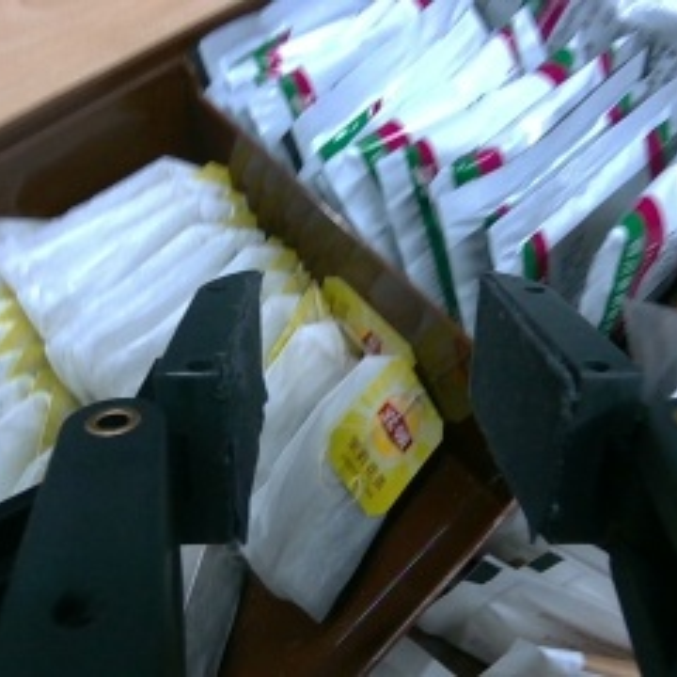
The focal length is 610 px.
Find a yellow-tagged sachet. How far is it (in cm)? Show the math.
Pixel: (387, 435)
Edges: (351, 411), (421, 464)
Span in pixels = sqrt((421 - 351)^2 + (464 - 411)^2) = 88 px
Real span ≈ 2.0 cm
Distance = focal length * real span / span in pixels = 610 * 2.0 / 88 = 13.9 cm
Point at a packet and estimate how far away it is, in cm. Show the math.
Pixel: (354, 455)
Edges: (269, 586), (411, 369)
Span in pixels = sqrt((411 - 269)^2 + (586 - 369)^2) = 259 px
Real span ≈ 5.8 cm
Distance = focal length * real span / span in pixels = 610 * 5.8 / 259 = 13.7 cm
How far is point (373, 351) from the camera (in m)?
0.151
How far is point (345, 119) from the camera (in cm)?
15.1
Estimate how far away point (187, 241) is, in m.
0.148
